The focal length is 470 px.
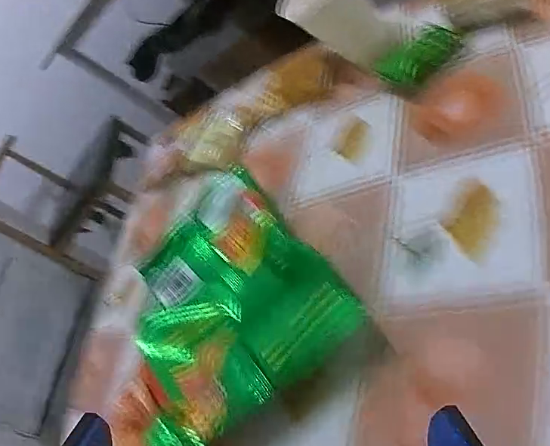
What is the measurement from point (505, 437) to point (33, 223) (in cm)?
182.4

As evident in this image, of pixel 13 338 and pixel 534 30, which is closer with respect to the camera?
pixel 534 30

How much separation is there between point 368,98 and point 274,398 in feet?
0.83

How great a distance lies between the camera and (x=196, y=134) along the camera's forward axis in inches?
22.04

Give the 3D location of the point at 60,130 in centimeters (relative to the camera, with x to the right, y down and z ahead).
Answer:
(-86.2, -40.0, 173.2)

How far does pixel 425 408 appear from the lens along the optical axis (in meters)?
0.20

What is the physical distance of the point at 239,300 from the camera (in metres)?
0.33

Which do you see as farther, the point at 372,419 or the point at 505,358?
the point at 372,419

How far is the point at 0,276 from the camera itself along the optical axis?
175.4cm

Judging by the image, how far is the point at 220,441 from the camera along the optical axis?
286mm

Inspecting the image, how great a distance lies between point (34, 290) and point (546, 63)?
2.05 metres

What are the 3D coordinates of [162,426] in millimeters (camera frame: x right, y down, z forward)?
(-72, 127, 267)

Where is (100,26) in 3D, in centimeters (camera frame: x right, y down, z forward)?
(-65.5, -78.1, 159.4)

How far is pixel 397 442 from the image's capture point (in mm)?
203

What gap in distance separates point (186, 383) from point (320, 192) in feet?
0.57

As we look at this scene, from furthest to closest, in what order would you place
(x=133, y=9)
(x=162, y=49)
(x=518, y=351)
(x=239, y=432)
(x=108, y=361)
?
(x=133, y=9), (x=162, y=49), (x=108, y=361), (x=239, y=432), (x=518, y=351)

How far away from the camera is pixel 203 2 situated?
4.297 ft

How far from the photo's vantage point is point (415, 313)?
0.24m

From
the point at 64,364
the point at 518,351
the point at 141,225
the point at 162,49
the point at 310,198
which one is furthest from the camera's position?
the point at 64,364

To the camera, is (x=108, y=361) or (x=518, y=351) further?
(x=108, y=361)

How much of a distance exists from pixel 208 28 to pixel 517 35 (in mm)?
1124

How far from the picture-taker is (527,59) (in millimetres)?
276

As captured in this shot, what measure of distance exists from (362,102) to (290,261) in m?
0.17
